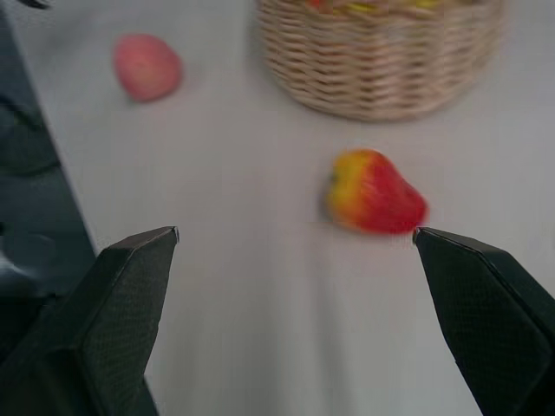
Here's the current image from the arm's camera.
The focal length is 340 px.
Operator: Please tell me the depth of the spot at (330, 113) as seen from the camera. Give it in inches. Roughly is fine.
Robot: 11in
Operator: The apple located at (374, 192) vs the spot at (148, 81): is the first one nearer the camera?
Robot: Yep
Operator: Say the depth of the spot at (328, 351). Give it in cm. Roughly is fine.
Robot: 19cm
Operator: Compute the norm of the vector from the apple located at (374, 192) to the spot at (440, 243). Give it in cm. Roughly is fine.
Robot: 11cm
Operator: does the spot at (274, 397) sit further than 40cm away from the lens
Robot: Nope
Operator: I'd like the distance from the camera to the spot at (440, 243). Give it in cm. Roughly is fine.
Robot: 9cm
